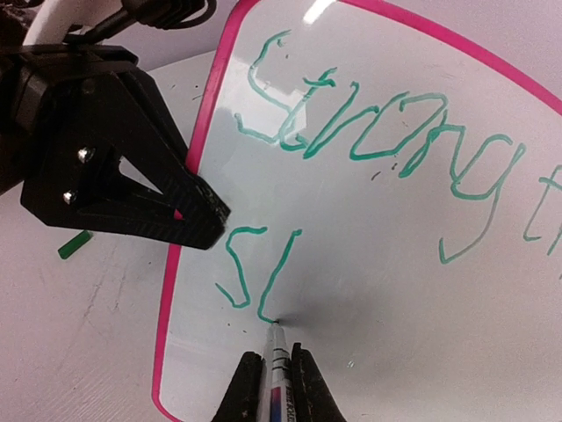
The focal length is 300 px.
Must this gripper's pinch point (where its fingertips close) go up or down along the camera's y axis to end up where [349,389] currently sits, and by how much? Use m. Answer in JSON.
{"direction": "down", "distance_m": 0.046}

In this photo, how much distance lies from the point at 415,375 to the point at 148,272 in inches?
10.16

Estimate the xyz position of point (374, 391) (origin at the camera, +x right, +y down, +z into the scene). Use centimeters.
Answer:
(5.5, 9.9, 14.1)

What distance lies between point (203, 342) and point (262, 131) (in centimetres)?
11.3

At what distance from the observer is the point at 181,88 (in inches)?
20.39

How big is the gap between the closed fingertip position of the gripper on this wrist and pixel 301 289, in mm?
41

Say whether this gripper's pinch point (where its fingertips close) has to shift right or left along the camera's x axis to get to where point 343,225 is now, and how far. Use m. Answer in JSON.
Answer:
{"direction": "right", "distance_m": 0.025}

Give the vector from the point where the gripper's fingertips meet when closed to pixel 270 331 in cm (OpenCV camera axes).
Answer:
(-0.4, 0.2, 3.4)

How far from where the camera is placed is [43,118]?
7.4 centimetres

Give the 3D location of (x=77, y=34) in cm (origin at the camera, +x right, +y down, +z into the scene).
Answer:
(-8.2, -7.4, 9.2)

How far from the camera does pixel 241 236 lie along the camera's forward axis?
0.127 metres

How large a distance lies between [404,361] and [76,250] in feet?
1.065

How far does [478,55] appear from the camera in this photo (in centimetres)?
8.9

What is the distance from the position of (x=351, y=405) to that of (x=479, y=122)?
159mm

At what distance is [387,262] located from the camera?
120mm

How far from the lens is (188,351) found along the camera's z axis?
0.154m

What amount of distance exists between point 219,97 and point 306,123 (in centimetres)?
3.6

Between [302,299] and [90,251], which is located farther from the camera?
[90,251]

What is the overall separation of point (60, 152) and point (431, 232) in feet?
0.487

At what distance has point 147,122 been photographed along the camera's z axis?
4.08 inches

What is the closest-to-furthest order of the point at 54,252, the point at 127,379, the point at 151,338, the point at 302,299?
the point at 302,299
the point at 127,379
the point at 151,338
the point at 54,252

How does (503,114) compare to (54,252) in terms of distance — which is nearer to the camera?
(503,114)

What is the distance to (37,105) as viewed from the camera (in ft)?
0.223

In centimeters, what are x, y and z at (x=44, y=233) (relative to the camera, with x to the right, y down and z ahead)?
(-27.2, 2.5, 28.7)

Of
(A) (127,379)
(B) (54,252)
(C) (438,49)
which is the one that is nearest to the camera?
(C) (438,49)

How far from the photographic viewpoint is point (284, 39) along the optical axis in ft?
0.331

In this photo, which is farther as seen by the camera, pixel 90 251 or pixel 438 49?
pixel 90 251
